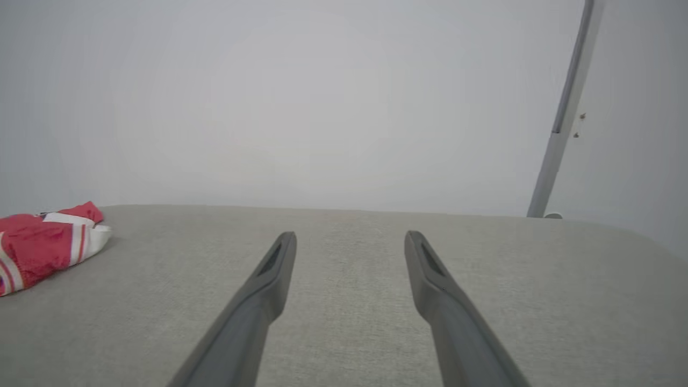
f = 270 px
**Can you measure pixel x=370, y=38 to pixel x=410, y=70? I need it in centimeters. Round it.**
9 centimeters

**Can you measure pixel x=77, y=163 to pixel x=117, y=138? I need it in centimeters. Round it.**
17 centimeters

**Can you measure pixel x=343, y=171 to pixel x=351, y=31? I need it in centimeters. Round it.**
27 centimeters

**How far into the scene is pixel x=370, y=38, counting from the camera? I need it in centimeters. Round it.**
47 centimeters

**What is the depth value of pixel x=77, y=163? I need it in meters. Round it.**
0.68 meters

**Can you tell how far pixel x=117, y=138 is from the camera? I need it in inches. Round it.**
25 inches

